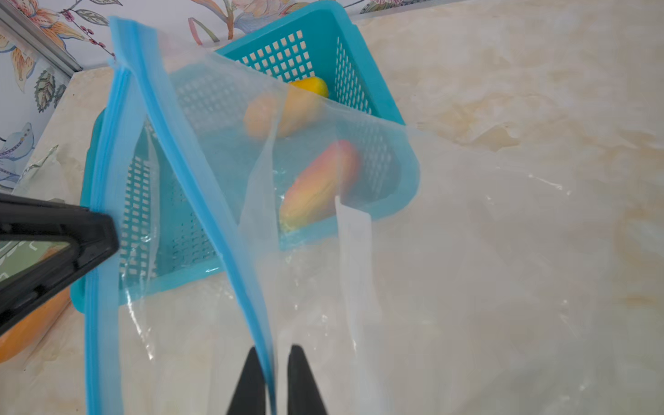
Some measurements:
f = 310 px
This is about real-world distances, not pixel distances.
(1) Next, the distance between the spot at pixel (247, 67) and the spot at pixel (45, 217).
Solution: 32.8 centimeters
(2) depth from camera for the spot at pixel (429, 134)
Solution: 38.1 centimeters
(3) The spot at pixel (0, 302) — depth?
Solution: 9.0 centimeters
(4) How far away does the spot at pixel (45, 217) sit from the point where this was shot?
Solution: 8.9 centimeters
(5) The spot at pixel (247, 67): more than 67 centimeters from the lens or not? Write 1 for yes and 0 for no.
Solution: 0
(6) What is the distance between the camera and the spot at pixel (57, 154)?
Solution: 51.5 centimeters
